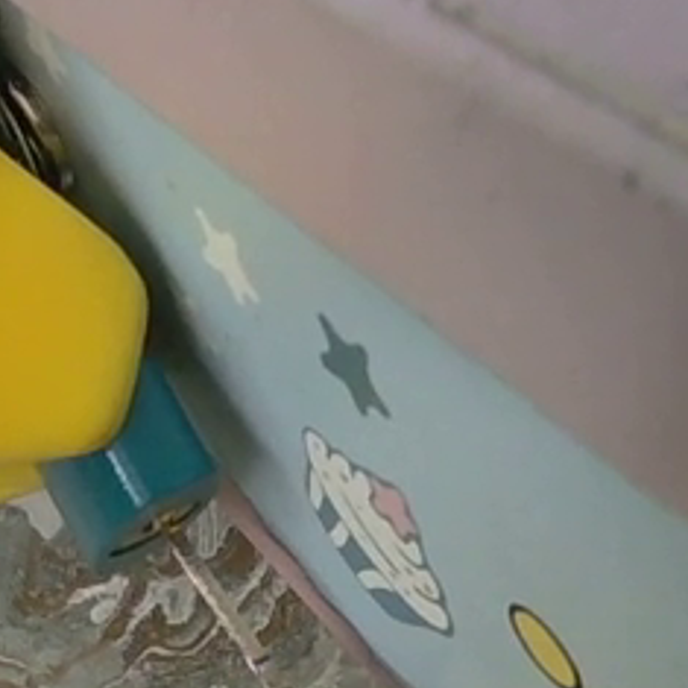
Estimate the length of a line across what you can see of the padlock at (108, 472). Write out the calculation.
True span ≈ 1.2 cm
Edges: (57, 502), (191, 424)
Apparent span = √((191 − 57)² + (502 − 424)²) = 155 px
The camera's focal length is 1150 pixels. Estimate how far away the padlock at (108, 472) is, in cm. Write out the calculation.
Distance from the camera = focal length × true span / apparent span = 1150 × 1.2 / 155 = 8.9 cm
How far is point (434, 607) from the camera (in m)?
0.09
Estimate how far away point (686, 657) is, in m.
0.06
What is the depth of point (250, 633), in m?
0.16
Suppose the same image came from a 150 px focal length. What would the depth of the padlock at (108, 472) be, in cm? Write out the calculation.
Distance from the camera = focal length × true span / apparent span = 150 × 1.2 / 155 = 1.2 cm
